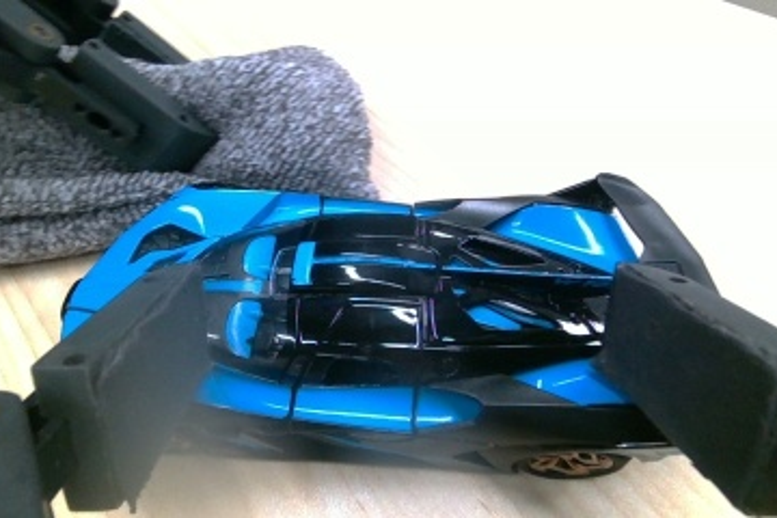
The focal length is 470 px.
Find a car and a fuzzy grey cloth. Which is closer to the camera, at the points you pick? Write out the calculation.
Car: at (409, 318), depth ≈ 9.5 cm
Fuzzy grey cloth: at (20, 197), depth ≈ 12.7 cm
Compare the depths: 9.5 < 12.7
Closer: car
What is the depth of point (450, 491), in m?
0.104
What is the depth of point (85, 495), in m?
0.062
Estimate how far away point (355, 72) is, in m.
0.216
